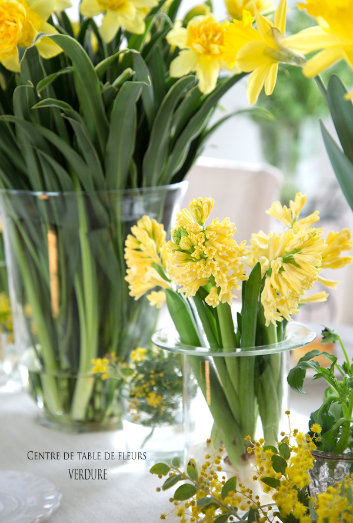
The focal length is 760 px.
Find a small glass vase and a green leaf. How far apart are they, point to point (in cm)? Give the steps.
Small glass vase: pixel (234, 393), depth ≈ 66.2 cm
Green leaf: pixel (86, 91), depth ≈ 77.4 cm
Offset in the image plane ≈ 31.9 cm
Depth offset = 77.4 - 66.2 = 11.2 cm
Distance = √(offset in the image plane² + depth offset²) = √(31.9² + 11.2²) = 33.8 cm
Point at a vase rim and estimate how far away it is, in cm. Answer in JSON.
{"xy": [289, 343], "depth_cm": 67.1}
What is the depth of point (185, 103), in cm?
82.8
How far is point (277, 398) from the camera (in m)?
0.67
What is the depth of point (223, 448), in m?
0.67
